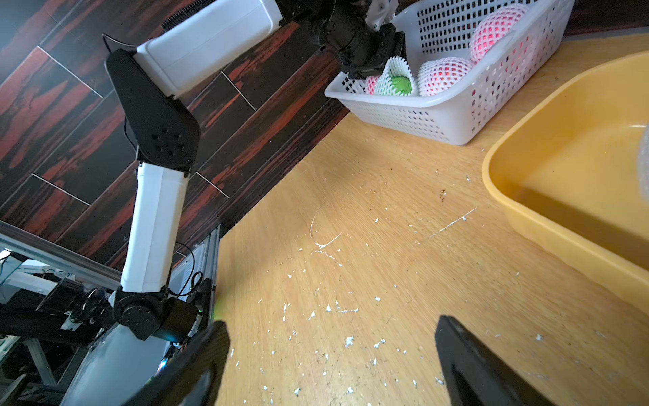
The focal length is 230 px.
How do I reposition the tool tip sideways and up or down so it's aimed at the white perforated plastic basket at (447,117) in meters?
right 0.138 m, then up 0.051 m
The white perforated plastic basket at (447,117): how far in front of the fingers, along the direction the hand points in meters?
0.219 m
